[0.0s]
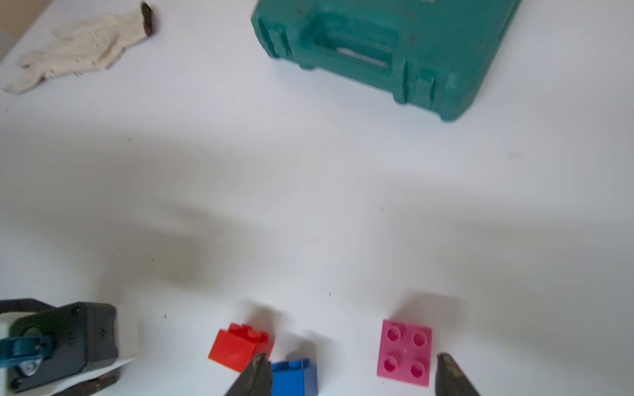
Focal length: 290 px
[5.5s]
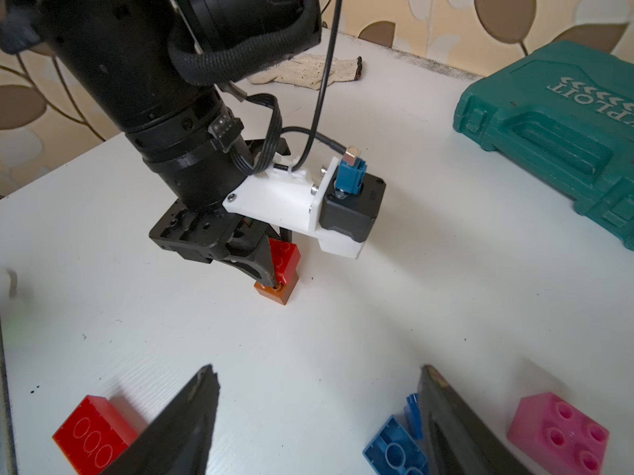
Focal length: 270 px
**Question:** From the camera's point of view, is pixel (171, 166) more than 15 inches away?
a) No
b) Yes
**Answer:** a

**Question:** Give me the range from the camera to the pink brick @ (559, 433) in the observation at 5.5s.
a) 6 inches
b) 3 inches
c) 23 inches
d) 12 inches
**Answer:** a

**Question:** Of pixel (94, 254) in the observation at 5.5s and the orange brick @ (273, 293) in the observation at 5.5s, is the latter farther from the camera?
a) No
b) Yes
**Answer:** a

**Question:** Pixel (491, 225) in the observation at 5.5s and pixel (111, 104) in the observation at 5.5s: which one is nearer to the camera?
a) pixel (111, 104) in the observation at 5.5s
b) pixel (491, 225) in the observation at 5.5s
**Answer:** a

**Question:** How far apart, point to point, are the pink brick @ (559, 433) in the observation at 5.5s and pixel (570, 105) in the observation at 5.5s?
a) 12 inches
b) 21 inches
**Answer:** a

